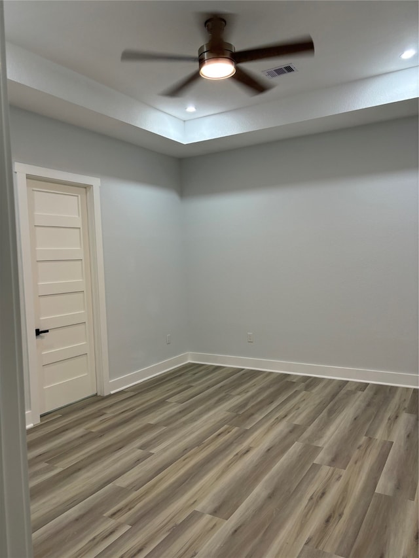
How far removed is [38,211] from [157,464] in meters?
2.49

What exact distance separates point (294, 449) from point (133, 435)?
1301mm

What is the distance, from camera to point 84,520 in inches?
91.7

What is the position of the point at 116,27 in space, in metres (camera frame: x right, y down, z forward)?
(-0.64, -1.74, 2.88)

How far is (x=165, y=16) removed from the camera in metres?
2.76

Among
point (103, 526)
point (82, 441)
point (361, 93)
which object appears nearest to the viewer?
point (103, 526)

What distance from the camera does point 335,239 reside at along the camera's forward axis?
4.73 m

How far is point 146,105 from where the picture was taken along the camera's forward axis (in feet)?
14.3

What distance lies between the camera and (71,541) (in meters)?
2.15

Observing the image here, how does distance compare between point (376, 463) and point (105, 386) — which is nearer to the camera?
point (376, 463)

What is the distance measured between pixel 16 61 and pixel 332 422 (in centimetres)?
378

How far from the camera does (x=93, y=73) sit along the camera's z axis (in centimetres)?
358

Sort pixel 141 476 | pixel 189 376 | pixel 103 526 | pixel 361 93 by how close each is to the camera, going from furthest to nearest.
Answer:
pixel 189 376 > pixel 361 93 > pixel 141 476 > pixel 103 526

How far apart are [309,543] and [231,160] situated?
436 centimetres

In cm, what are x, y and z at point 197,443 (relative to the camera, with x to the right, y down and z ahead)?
(-9, 128, 324)

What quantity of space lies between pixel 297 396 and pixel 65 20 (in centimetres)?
373

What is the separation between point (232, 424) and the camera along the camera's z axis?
3582 mm

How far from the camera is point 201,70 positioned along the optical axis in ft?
9.58

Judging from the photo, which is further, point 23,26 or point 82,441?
point 82,441

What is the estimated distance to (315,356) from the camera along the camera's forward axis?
16.1 feet

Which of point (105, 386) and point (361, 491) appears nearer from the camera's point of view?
point (361, 491)

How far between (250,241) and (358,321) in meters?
1.61

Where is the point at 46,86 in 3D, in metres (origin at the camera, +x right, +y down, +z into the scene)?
(-1.29, -1.53, 3.31)
